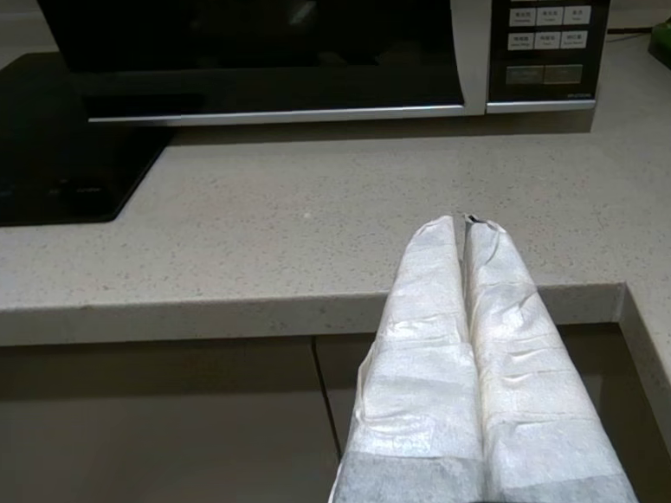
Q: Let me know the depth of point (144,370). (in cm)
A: 48.1 cm.
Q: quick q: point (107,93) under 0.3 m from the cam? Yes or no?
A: No.
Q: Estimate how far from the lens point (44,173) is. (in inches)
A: 22.3 in.
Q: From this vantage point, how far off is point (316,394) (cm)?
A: 47.9 cm.
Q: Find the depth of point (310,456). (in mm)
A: 543 mm.
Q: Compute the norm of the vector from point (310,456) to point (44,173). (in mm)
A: 371 mm.
